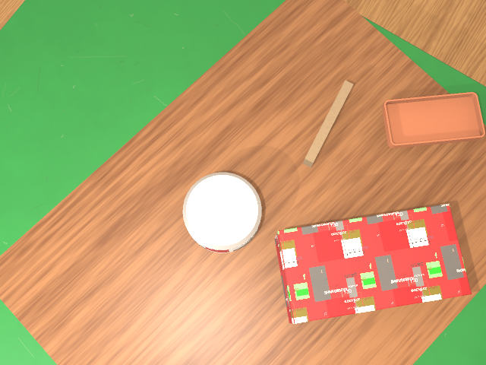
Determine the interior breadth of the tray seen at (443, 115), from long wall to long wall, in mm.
52
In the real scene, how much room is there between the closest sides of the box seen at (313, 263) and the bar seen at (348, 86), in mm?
74
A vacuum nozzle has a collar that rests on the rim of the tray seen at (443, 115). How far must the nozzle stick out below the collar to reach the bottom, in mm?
10
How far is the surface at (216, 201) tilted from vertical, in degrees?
90
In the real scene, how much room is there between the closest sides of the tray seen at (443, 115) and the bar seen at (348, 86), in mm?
42
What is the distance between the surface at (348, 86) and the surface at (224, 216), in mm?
210
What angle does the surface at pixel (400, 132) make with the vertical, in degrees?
90
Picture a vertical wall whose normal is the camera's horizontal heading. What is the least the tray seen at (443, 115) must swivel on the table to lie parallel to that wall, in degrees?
6
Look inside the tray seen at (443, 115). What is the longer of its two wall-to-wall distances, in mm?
107
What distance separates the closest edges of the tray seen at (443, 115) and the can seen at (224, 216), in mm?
166
